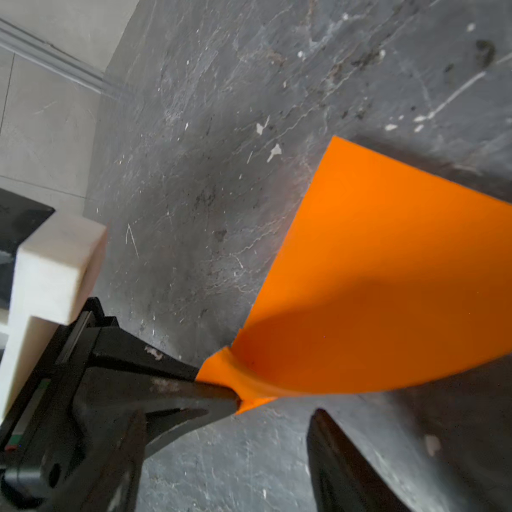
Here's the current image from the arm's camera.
Q: Would you need to slide right to line up with the pale forked scratch located at x=481, y=73? (Y/N)
A: Y
Q: How far does the hand need to go straight ahead to be even with the pale forked scratch located at x=481, y=73?
A: It's 1.9 in.
